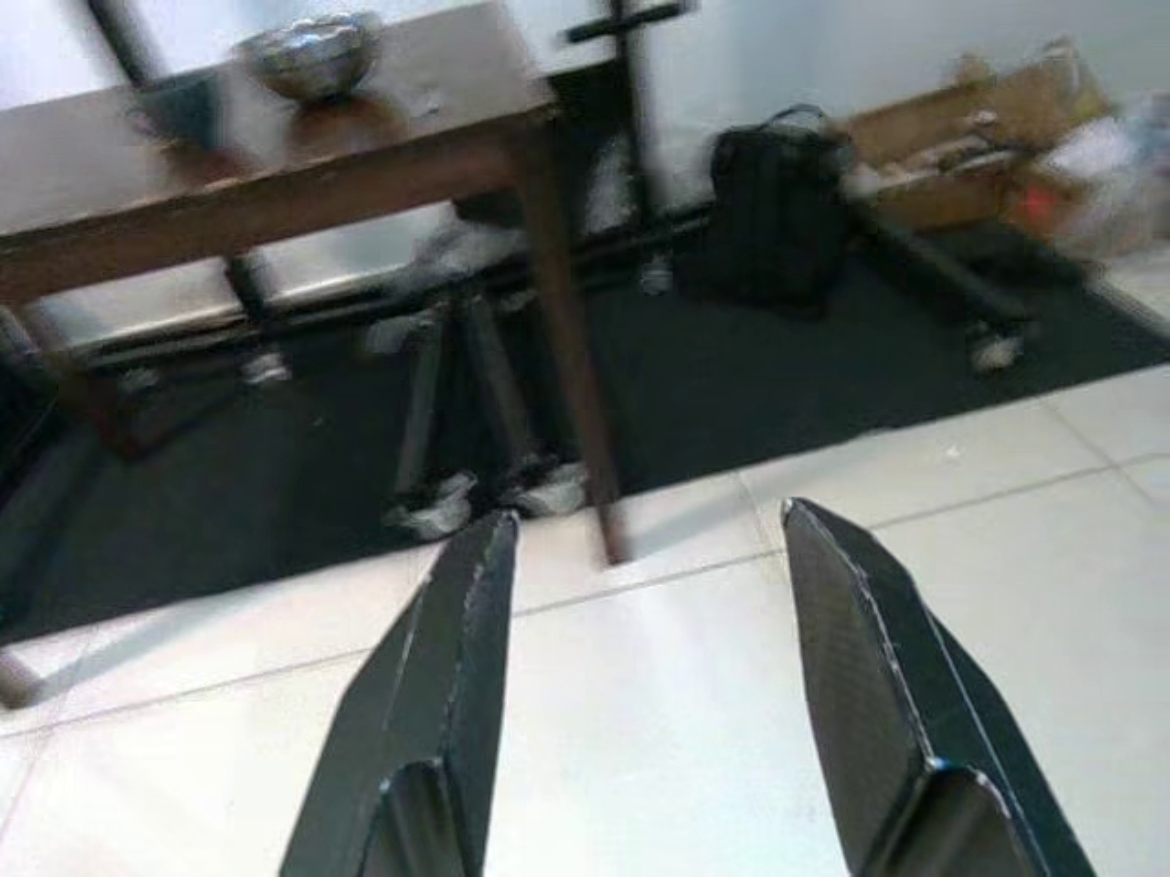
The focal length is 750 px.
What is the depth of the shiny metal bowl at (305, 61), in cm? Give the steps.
Actual size ~ 14.2 cm
Opposite edges: (253, 74), (379, 45)
Size in the image = sqrt((379 - 253)**2 + (74 - 45)**2) = 129 px
Depth = focal length * actual size / size in the image = 750 * 14.2 / 129 = 82.6 cm
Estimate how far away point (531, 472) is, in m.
1.110
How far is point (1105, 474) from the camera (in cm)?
102.6
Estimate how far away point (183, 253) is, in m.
0.714
